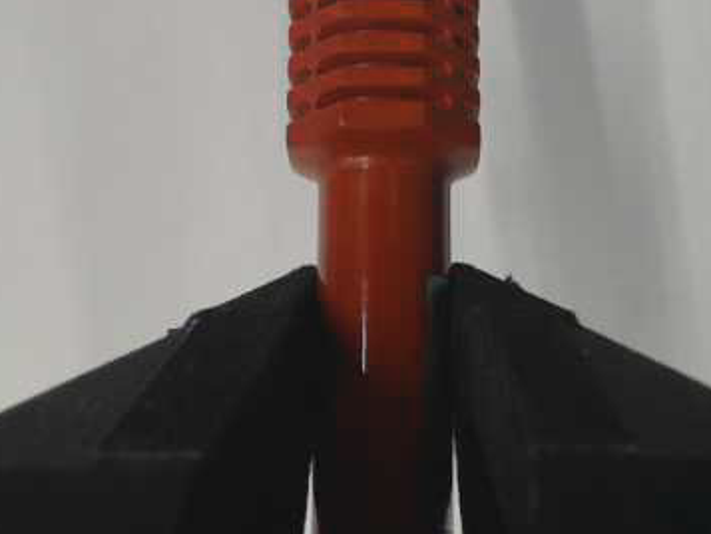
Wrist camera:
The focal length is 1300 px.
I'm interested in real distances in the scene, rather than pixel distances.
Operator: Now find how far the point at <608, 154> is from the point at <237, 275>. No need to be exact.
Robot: Roughly 7 centimeters.
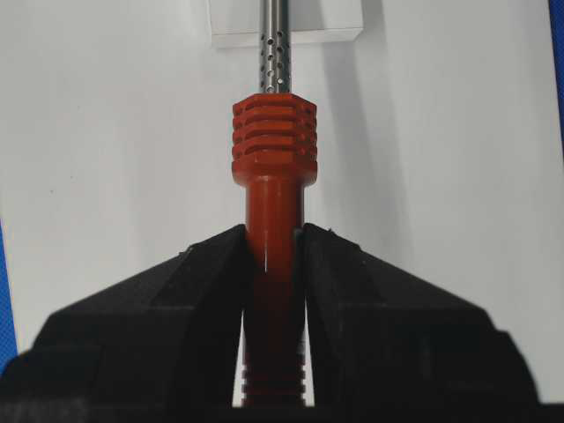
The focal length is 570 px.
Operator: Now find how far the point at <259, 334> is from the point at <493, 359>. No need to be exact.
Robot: Roughly 8 centimeters.
